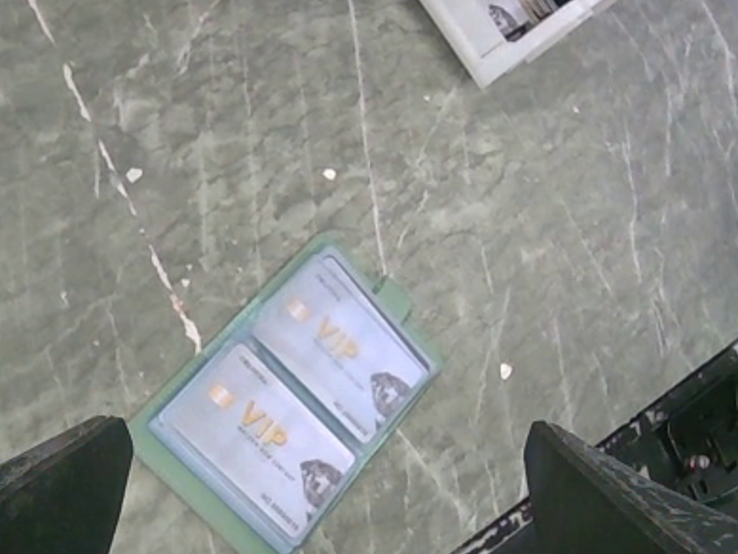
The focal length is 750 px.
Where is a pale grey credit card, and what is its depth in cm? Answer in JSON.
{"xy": [321, 327], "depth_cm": 39.0}
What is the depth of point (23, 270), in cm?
33.8
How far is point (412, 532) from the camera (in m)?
0.406
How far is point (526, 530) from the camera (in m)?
0.124
